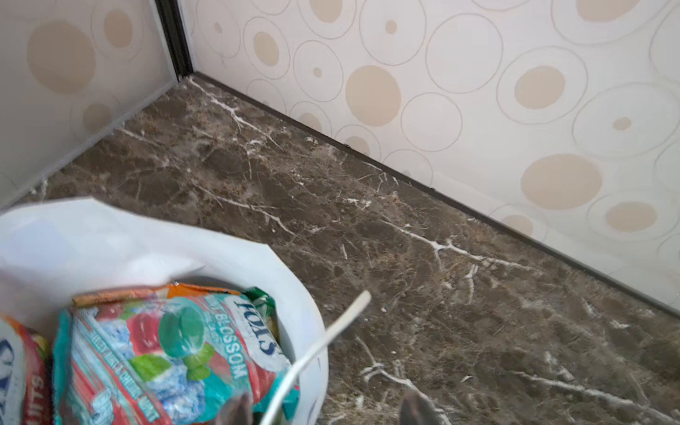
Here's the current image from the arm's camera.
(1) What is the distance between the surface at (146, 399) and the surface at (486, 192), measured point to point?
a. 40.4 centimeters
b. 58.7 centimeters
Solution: b.
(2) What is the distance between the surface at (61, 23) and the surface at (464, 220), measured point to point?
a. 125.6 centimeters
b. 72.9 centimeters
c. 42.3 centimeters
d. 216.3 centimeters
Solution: b.
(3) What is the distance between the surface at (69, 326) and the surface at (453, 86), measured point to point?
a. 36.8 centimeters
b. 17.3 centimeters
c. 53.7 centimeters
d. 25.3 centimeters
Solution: c.
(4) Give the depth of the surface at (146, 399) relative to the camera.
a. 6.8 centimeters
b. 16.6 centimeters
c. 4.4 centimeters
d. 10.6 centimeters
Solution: b.
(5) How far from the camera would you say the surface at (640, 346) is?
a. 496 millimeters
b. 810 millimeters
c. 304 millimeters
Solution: a.
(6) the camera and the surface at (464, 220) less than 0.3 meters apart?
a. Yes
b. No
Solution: b.
